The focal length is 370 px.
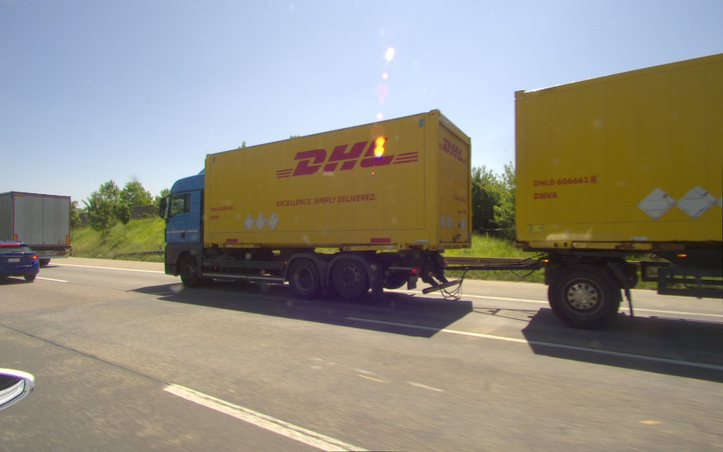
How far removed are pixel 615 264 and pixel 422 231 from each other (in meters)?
3.38

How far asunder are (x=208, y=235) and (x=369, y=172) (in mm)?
5766

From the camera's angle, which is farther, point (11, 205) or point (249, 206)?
point (11, 205)

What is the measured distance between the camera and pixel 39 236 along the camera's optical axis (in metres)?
20.3

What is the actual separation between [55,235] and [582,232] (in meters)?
25.1

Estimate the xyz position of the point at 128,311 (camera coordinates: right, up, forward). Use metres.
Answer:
(-4.81, -1.56, 7.62)

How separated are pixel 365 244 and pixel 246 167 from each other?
436 centimetres

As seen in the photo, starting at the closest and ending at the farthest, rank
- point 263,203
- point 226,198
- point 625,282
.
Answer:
point 625,282
point 263,203
point 226,198

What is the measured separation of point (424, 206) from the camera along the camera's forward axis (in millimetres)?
7522

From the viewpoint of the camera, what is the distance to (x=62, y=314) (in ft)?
24.0

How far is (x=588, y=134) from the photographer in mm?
6045

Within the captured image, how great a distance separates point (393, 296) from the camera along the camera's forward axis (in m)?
9.88

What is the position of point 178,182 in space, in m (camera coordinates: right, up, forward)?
(-6.07, 1.60, 12.25)

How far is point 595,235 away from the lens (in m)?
5.96

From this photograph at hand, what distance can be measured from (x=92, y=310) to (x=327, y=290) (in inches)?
196

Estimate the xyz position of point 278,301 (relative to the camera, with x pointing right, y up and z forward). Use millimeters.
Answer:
(-2027, -1592, 8938)

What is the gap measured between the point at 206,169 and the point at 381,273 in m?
7.34

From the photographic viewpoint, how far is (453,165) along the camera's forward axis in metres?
8.06

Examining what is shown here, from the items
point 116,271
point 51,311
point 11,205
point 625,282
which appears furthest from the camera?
point 11,205

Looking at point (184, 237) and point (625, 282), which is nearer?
point (625, 282)

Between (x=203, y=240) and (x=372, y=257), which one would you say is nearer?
(x=372, y=257)

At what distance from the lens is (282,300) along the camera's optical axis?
30.4 ft

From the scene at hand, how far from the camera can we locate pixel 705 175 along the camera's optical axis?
17.3 ft
